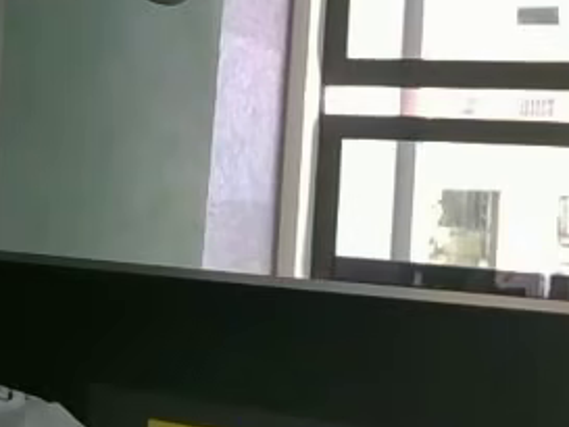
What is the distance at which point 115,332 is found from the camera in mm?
356

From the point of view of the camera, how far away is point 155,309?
1.147 ft

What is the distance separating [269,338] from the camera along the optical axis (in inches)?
13.11

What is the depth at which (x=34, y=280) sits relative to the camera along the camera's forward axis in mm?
369

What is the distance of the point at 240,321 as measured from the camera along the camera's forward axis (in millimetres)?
337
